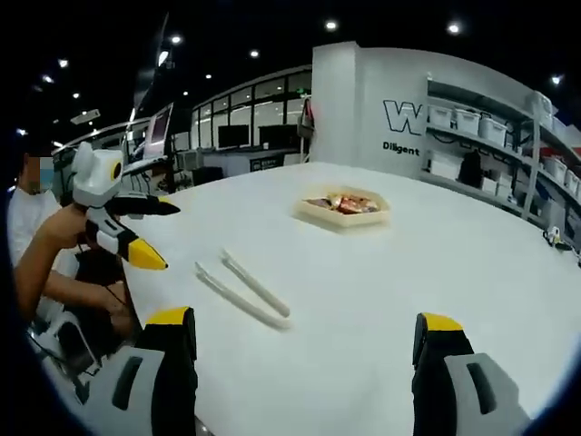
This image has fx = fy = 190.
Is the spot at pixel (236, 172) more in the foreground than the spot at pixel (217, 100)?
Yes
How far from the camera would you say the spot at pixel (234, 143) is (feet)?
8.6 ft
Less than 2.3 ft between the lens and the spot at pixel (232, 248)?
Yes
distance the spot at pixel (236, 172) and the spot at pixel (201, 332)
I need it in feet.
8.0 ft
